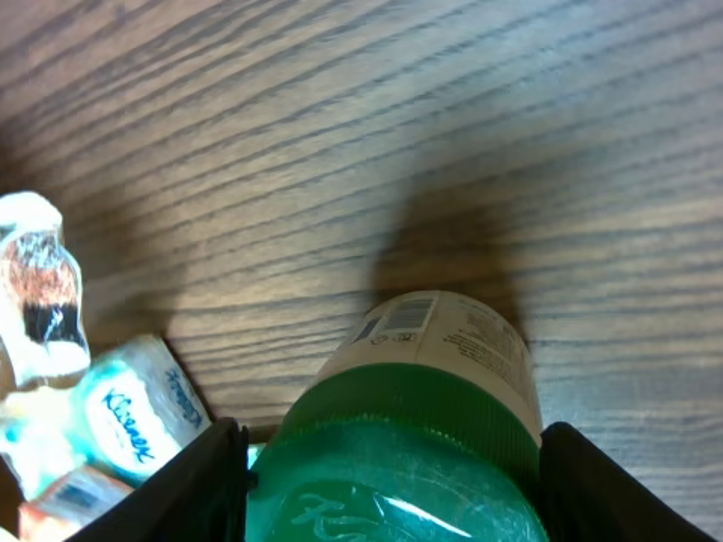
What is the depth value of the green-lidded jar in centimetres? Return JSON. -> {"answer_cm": 8.1}
